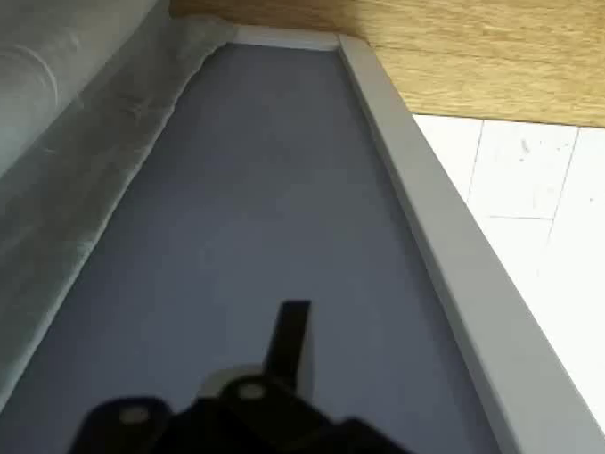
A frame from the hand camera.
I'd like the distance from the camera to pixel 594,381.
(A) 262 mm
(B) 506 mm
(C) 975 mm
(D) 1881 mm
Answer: (D) 1881 mm
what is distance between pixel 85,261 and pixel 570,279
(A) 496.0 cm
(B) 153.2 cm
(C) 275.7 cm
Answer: (B) 153.2 cm
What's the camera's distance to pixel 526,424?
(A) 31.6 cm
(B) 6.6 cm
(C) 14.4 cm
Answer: (A) 31.6 cm
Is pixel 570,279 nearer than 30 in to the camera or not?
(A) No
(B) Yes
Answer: (A) No
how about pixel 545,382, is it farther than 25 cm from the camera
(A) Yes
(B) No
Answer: (A) Yes
